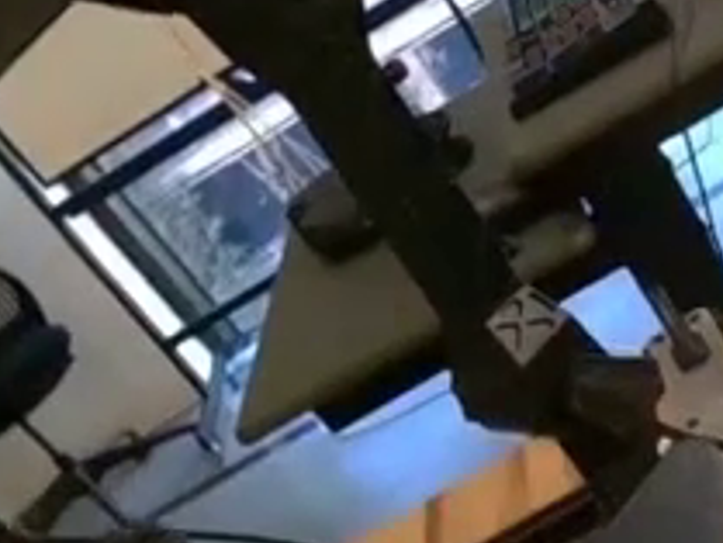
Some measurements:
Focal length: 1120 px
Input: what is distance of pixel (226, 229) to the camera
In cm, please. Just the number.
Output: 358.1
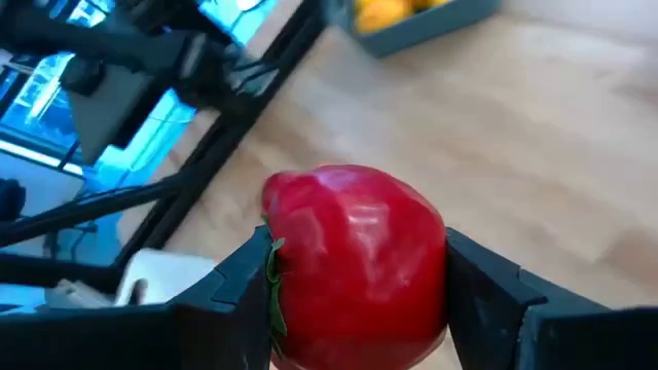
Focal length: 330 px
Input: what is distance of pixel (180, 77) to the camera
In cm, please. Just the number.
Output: 43.3
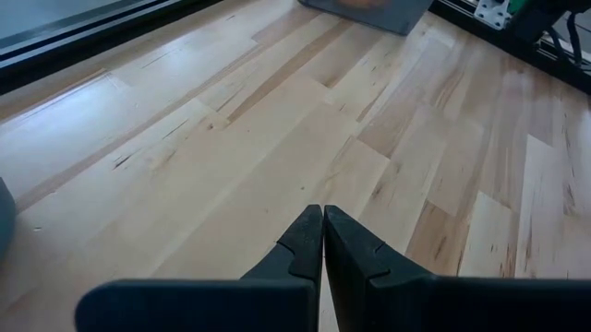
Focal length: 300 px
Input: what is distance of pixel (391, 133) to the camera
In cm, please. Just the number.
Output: 30.6
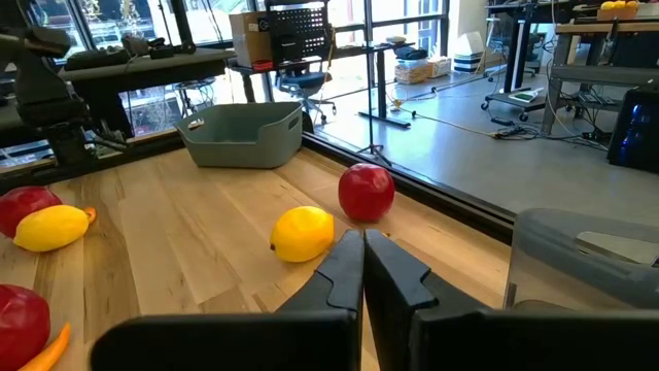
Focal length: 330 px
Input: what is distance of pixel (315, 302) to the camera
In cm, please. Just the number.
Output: 6.1
